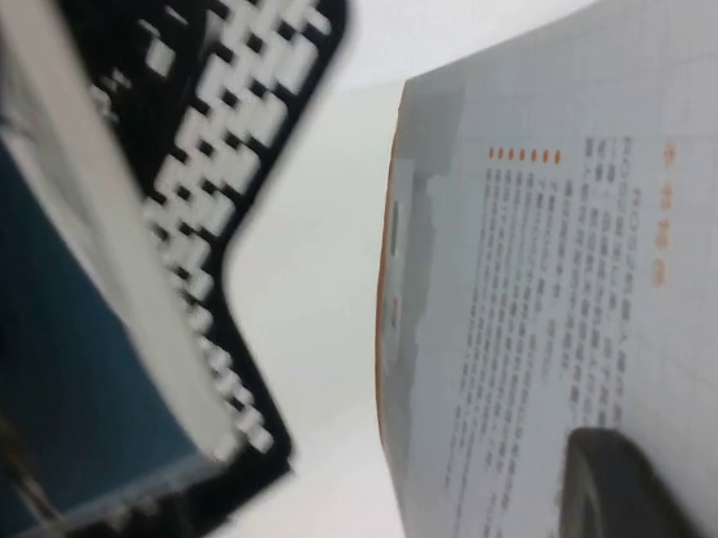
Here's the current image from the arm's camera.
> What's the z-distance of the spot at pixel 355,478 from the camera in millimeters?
628 mm.
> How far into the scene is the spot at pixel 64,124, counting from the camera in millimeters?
218 mm.
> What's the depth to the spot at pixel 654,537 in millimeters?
80 mm.
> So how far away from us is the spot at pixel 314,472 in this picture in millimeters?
602 mm.
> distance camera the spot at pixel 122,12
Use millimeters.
326 mm.
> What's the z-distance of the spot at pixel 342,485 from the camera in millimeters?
616 mm.
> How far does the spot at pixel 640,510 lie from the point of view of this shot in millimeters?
85 mm.
